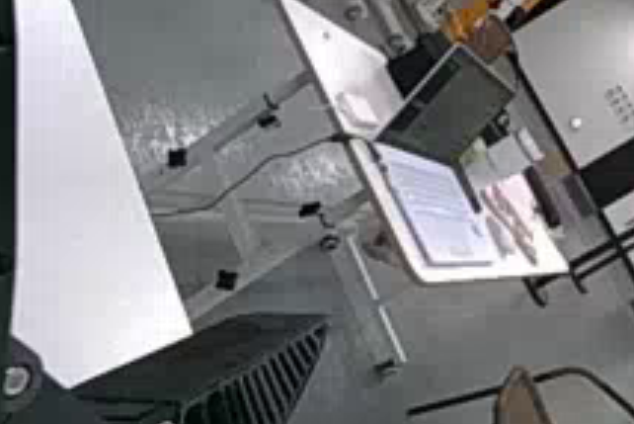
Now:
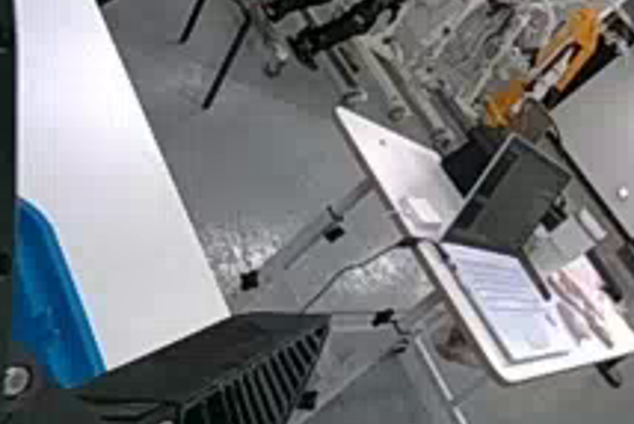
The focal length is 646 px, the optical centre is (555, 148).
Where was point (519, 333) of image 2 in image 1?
[443, 239]
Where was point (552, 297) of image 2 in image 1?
[482, 210]
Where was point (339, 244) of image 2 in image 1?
[271, 132]
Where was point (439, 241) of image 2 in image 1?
[373, 141]
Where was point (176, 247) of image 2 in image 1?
[81, 103]
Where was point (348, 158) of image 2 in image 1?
[288, 48]
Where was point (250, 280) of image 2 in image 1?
[178, 158]
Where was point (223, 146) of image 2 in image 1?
[163, 21]
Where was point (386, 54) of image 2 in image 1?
out of view
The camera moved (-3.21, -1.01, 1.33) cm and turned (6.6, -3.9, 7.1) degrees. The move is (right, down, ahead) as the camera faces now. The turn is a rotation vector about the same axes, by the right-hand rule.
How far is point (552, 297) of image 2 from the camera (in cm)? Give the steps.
Same point in image 1: (482, 210)
Lens distortion: small
Without the rotation = (482, 210) rotated by (-6.6, 3.9, -7.1) degrees = (538, 292)
Parallax in x = 538 - 552 = -14 px
Pixels from centre = 538 - 555 = -17 px
Depth = (focal length · move right - pixels from centre · move ahead) / parallax = (646 · (-3.21) - (-17) · 1.33) / (-14) = (-2073.66 - (-22.61)) / (-14) = -2051.05 / (-14) = 146.5 cm
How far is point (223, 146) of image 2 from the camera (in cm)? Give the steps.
Same point in image 1: (163, 21)
Lens distortion: small
Without the rotation = (163, 21) rotated by (-6.6, 3.9, -7.1) degrees = (217, 144)
Parallax in x = 217 - 223 = -6 px, too small to triangulate
Depth ≈ 223.2 cm
